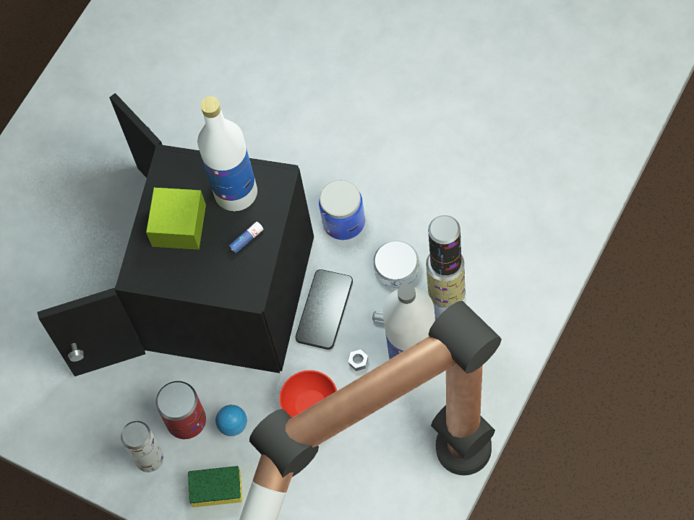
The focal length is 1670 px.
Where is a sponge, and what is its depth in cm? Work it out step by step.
Pixel: (215, 486)
Opposite edges: (189, 489), (240, 483)
Apparent size = √((240 − 189)² + (489 − 483)²) = 51 px
True size ≈ 9.2 cm
Depth = focal length × true size / apparent size = 1670 × 9.2 / 51 = 301.3 cm
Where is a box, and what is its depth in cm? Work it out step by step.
Pixel: (176, 218)
Opposite edges: (174, 248), (177, 189)
Apparent size = √((177 − 174)² + (248 − 189)²) = 59 px
True size ≈ 10.0 cm
Depth = focal length × true size / apparent size = 1670 × 10.0 / 59 = 283.1 cm
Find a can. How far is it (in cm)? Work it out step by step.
Pixel: (444, 245)
Opposite edges: (429, 246), (460, 244)
Apparent size = √((460 − 429)² + (246 − 244)²) = 31 px
True size ≈ 5.1 cm
Depth = focal length × true size / apparent size = 1670 × 5.1 / 31 = 274.7 cm
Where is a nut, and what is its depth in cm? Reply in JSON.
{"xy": [357, 354], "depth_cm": 305.5}
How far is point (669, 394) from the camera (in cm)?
377.2
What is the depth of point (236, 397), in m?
3.05
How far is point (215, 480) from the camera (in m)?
2.95
